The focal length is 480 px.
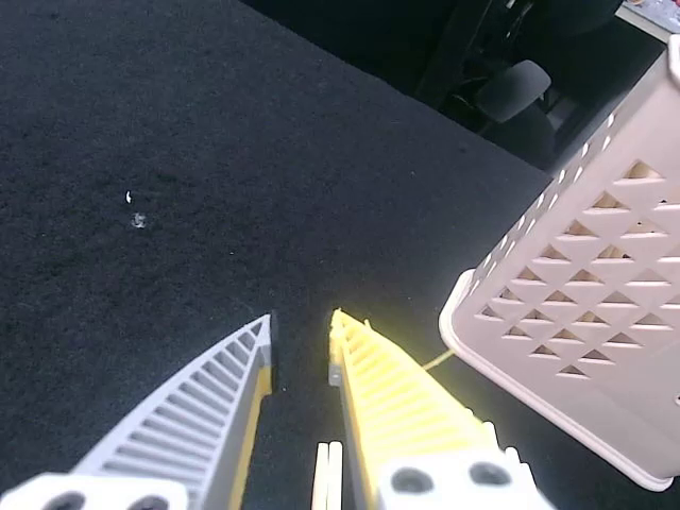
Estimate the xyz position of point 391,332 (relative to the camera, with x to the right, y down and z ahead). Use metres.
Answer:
(0.033, 0.043, 0.254)

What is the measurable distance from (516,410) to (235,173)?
0.669 feet

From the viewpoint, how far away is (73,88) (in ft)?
0.95

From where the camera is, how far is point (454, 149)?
0.40 m

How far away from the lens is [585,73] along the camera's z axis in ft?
3.19

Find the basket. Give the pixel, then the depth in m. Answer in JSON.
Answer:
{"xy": [595, 319], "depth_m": 0.209}

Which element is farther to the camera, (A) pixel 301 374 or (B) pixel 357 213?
(B) pixel 357 213

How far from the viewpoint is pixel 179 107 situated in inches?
12.28

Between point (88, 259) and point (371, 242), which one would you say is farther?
point (371, 242)

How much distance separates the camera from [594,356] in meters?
0.22

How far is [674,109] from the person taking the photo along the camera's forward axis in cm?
15.7

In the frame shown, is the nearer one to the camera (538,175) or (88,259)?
(88,259)

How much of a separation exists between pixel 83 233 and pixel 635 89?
0.24m

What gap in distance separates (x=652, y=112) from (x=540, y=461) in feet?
0.54

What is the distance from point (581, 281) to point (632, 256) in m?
0.02

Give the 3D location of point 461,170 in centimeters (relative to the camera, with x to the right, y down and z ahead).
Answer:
(10.4, -6.3, 38.0)

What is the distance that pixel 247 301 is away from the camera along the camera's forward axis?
236mm

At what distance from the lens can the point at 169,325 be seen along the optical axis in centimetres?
21.4
